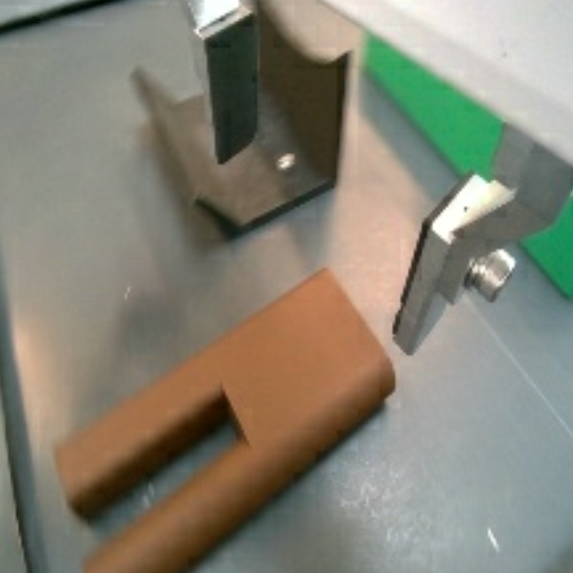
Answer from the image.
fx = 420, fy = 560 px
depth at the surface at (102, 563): 15.8 centimeters
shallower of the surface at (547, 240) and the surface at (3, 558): the surface at (3, 558)
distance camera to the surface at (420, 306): 12.2 centimeters
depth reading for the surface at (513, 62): 6.2 centimeters
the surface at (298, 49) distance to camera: 28.2 centimeters
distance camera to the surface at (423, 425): 21.2 centimeters
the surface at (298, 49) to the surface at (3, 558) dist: 26.5 centimeters
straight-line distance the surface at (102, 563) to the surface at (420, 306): 14.0 centimeters
